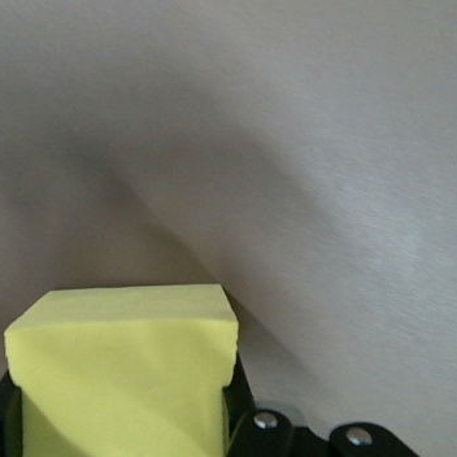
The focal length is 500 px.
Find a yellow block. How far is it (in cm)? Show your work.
Position in the image: (122, 371)
Endpoints: (24, 391), (221, 391)
Size in pixels = 221 - 24 = 197 px
Real size ~ 5.2 cm
Distance from the camera = focal length * real size / size in pixels = 500 * 5.2 / 197 = 13.2 cm
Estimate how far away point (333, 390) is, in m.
0.179
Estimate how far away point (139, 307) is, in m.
0.146
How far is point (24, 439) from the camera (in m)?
0.132
